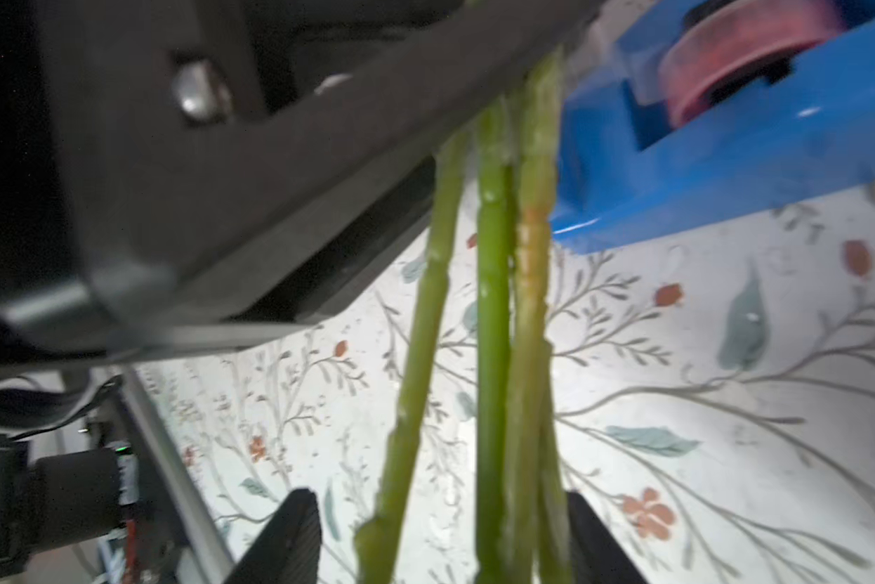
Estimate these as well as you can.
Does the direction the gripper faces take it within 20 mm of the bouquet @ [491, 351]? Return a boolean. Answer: False
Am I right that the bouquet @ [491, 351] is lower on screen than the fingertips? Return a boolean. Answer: False
